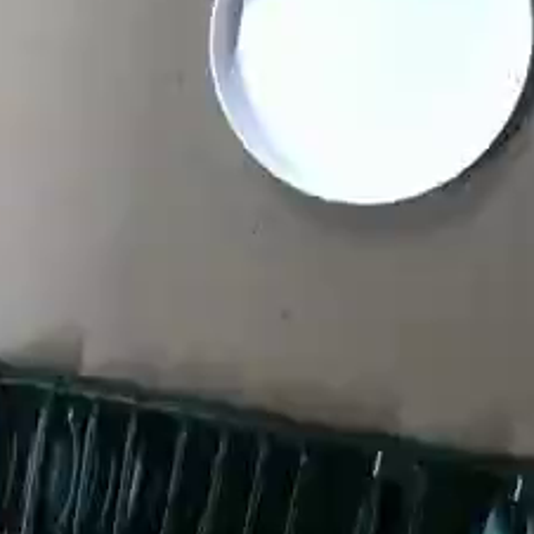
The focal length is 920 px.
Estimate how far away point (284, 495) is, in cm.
56.2
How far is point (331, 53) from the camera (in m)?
0.546
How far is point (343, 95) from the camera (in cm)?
55.0
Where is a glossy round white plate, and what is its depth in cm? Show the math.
Pixel: (374, 17)
Endpoints: (211, 36), (532, 36)
Apparent size = 532 - 211 = 321 px
Actual size ≈ 18.7 cm
Depth = focal length · actual size / apparent size = 920 · 18.7 / 321 = 53.6 cm
